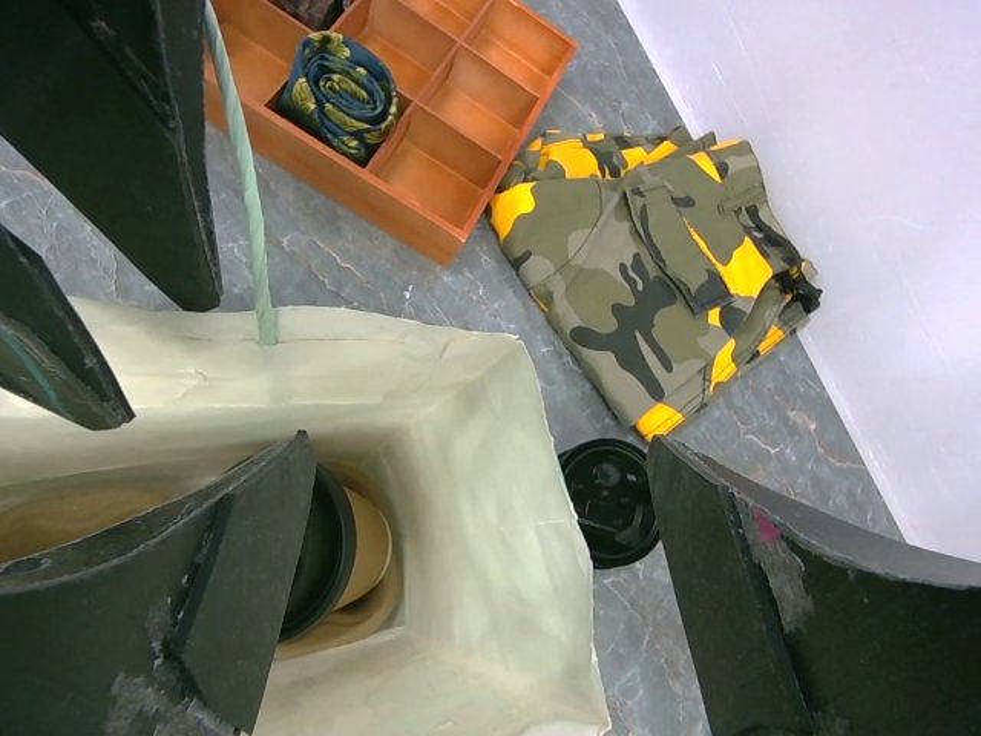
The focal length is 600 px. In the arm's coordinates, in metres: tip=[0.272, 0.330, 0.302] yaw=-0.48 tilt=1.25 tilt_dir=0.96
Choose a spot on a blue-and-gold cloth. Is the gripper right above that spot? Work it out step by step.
Blue-and-gold cloth: at (339, 92)
Where the gripper would land: (359, 521)
Error right in the image ≈ -0.026 m
Error up in the image ≈ 0.318 m
Image right, in the arm's axes = (cos(yaw), sin(yaw)) = (cos(-0.48), sin(-0.48)) = (0.887, -0.462)
Image up, in the arm's axes = (-sin(yaw), cos(yaw)) = (0.462, 0.887)
Move = error right · image right + error up · image up = -0.026 · (0.887, -0.462) + 0.318 · (0.462, 0.887) = (0.124, 0.294) m
New position = tip + move = (0.272, 0.330) + (0.124, 0.294) = (0.396, 0.624) m
Distance to move = √(0.124² + 0.294²) = 0.319 m
Lined up (within 0.02 m)? 0.319 ≥ 0.02, so no
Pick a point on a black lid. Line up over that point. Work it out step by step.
Black lid: at (604, 471)
Where the gripper would land: (359, 521)
Error right in the image ≈ 0.193 m
Error up in the image ≈ 0.052 m
Image right, in the arm's axes = (cos(yaw), sin(yaw)) = (cos(-0.48), sin(-0.48)) = (0.887, -0.462)
Image up, in the arm's axes = (-sin(yaw), cos(yaw)) = (0.462, 0.887)
Move = error right · image right + error up · image up = 0.193 · (0.887, -0.462) + 0.052 · (0.462, 0.887) = (0.195, -0.043) m
New position = tip + move = (0.272, 0.330) + (0.195, -0.043) = (0.467, 0.287) m
Distance to move = √(0.195² + (-0.043)²) = 0.200 m
Lined up already (within 0.02 m)? 0.200 ≥ 0.02, so no
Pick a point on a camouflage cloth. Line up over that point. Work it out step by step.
Camouflage cloth: at (649, 244)
Where the gripper would land: (359, 521)
Error right in the image ≈ 0.252 m
Error up in the image ≈ 0.256 m
Image right, in the arm's axes = (cos(yaw), sin(yaw)) = (cos(-0.48), sin(-0.48)) = (0.887, -0.462)
Image up, in the arm's axes = (-sin(yaw), cos(yaw)) = (0.462, 0.887)
Move = error right · image right + error up · image up = 0.252 · (0.887, -0.462) + 0.256 · (0.462, 0.887) = (0.342, 0.111) m
New position = tip + move = (0.272, 0.330) + (0.342, 0.111) = (0.614, 0.441) m
Distance to move = √(0.342² + 0.111²) = 0.360 m
Lined up already (within 0.02 m)? 0.360 ≥ 0.02, so no
